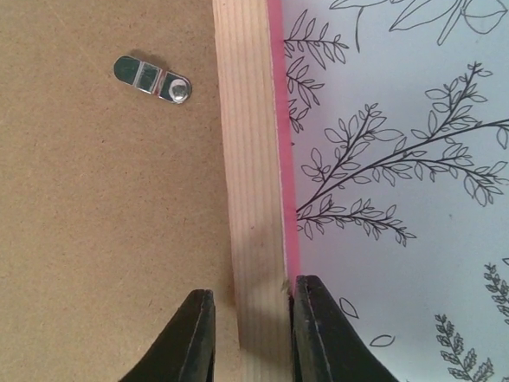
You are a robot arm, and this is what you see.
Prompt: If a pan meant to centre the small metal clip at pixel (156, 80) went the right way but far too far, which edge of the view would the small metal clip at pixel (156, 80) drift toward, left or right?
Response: right

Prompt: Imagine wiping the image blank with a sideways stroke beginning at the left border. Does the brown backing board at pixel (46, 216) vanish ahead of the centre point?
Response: yes

